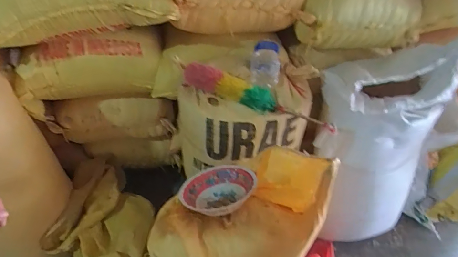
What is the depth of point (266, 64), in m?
0.99
